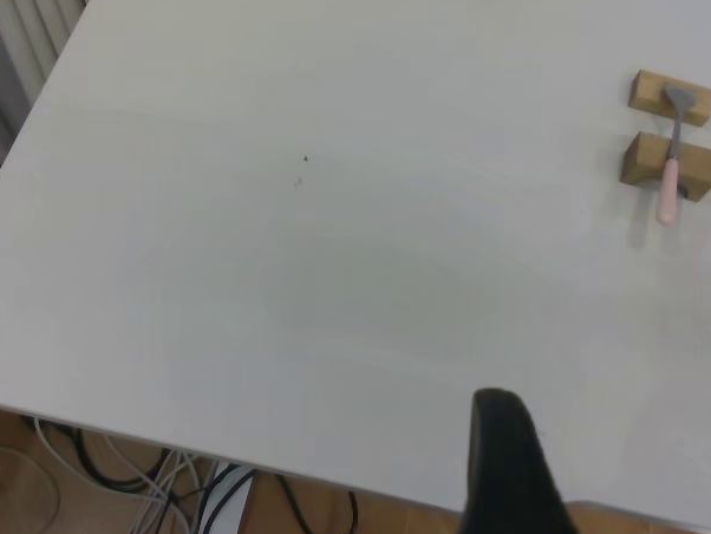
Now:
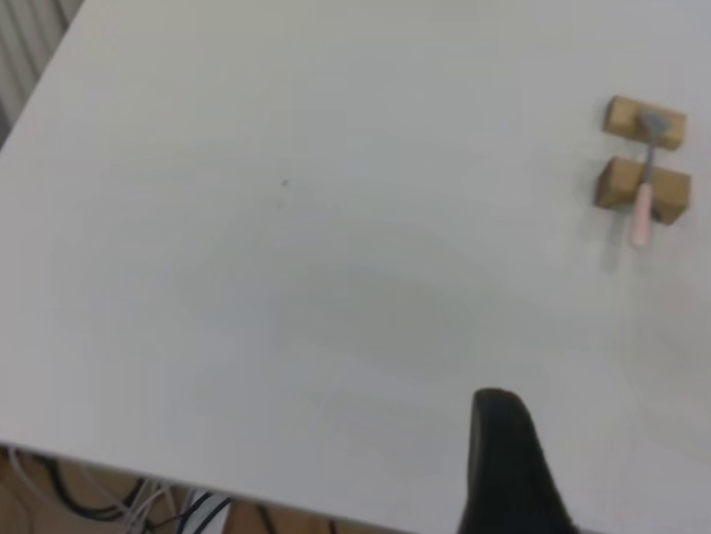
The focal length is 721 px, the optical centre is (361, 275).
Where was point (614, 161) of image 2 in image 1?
[640, 137]
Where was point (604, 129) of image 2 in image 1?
[629, 104]
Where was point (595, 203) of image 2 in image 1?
[621, 180]
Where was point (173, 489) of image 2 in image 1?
[195, 463]
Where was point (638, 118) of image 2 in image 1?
[664, 93]
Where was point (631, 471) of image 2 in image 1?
[654, 452]
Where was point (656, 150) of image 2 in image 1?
[682, 126]
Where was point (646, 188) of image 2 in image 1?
[673, 164]
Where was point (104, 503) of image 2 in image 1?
[129, 476]
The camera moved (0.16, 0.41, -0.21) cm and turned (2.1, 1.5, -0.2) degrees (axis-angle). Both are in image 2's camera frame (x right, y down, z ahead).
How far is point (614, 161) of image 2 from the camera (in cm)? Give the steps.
In image 1: (640, 137)
Lens distortion: small
Without the rotation = (640, 137) rotated by (-2.1, -1.5, 0.2) degrees = (617, 166)
Parallax in y = 166 - 161 = 5 px, too small to triangulate
Estimated depth: about 59.2 cm
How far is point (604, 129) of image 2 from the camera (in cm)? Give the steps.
In image 1: (629, 104)
Lens distortion: small
Without the rotation = (629, 104) rotated by (-2.1, -1.5, 0.2) degrees = (606, 134)
Parallax in y = 134 - 129 = 5 px, too small to triangulate
Estimated depth: about 63.9 cm
